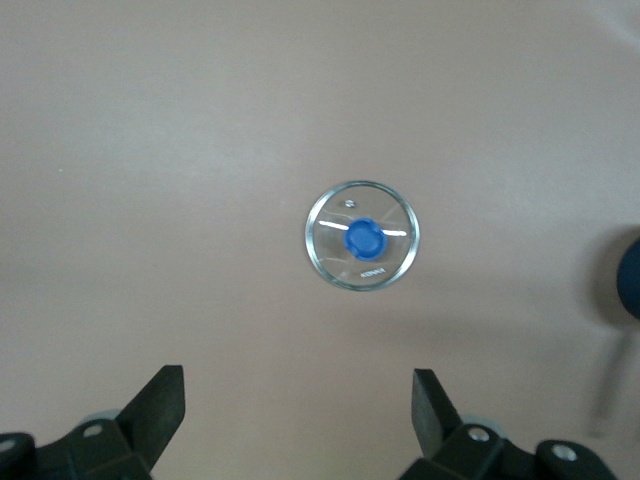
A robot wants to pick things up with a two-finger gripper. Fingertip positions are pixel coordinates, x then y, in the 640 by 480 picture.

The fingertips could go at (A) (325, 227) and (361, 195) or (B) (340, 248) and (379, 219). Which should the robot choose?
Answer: B

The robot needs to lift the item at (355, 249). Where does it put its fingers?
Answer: [[346, 257], [379, 218]]

